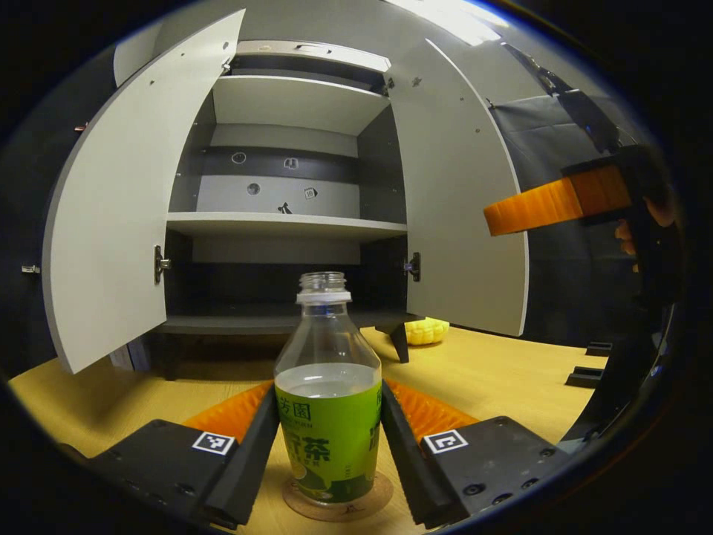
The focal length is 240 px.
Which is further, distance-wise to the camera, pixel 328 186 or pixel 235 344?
pixel 328 186

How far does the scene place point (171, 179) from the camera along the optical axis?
285mm

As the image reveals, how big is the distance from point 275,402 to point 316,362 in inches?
1.72

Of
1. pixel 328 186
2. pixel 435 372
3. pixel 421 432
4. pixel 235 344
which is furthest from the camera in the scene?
pixel 328 186

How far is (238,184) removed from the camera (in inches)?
23.09

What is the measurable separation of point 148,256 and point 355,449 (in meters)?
0.350

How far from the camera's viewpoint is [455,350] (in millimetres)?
551

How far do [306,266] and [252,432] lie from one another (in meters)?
0.586

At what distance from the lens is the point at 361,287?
26.87 inches

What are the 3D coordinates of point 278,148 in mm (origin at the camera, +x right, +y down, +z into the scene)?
(-233, -427, 628)

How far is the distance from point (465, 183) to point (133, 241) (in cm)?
48.5

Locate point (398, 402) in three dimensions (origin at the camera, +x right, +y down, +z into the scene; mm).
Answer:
(25, 81, 108)

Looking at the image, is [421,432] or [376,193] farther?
[376,193]

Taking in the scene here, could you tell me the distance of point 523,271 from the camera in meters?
0.256

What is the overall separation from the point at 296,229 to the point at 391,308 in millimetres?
287

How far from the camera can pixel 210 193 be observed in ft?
1.818

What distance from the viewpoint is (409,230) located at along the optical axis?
48.1 centimetres

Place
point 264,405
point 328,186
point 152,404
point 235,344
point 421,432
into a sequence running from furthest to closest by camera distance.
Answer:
point 328,186, point 235,344, point 152,404, point 264,405, point 421,432

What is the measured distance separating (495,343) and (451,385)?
30.7 centimetres

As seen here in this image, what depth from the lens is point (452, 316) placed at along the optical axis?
0.372 metres

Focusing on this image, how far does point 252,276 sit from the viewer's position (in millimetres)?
588

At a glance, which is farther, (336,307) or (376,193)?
(376,193)

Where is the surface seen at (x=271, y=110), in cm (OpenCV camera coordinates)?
(-23.7, -54.3, 53.5)
